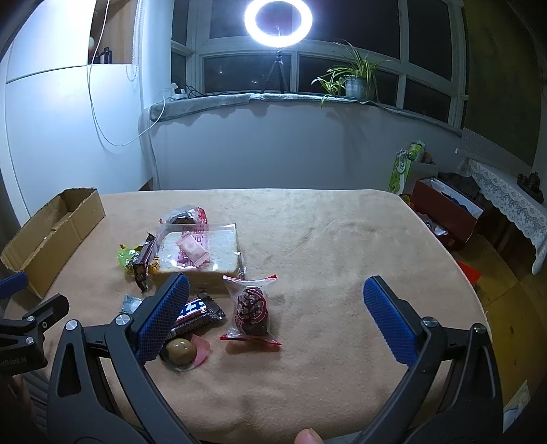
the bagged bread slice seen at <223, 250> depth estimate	0.240 meters
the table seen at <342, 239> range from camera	0.311 meters
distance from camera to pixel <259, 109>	0.716 meters
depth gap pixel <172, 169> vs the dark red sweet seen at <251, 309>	0.653 meters
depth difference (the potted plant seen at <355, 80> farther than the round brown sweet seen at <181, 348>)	0.499 meters
